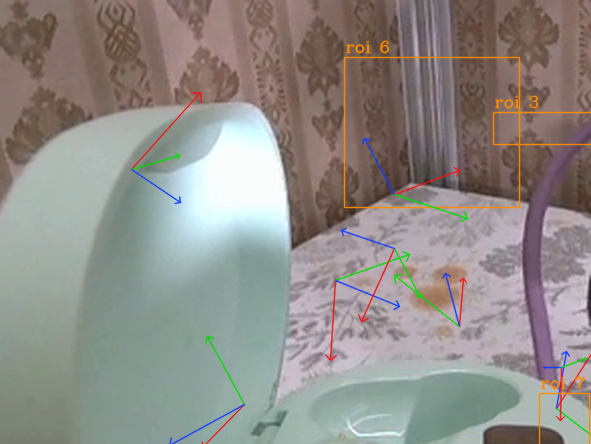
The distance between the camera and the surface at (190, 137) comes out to 7.8 cm.
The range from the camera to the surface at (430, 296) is 62.1 cm.
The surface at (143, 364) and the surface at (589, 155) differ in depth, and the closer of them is the surface at (143, 364).
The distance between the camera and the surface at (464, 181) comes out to 89.1 cm.
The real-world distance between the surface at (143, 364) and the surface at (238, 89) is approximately 62.8 cm.
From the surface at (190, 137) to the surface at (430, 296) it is 56.1 cm.
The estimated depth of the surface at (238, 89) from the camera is 68.9 cm.
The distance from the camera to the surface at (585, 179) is 78.3 cm.
